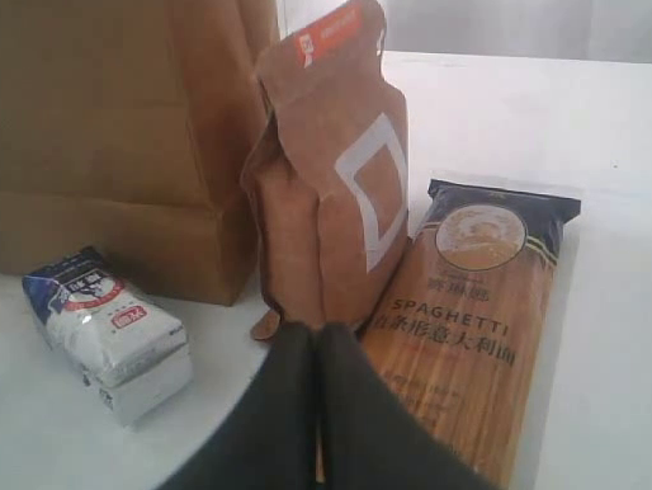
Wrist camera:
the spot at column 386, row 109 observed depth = 36cm
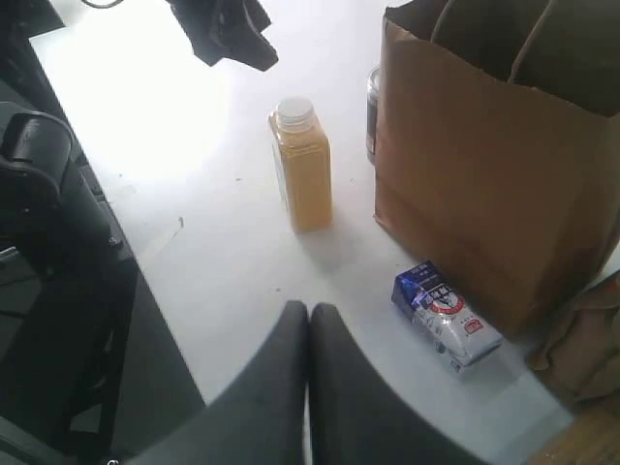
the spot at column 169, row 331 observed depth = 53cm
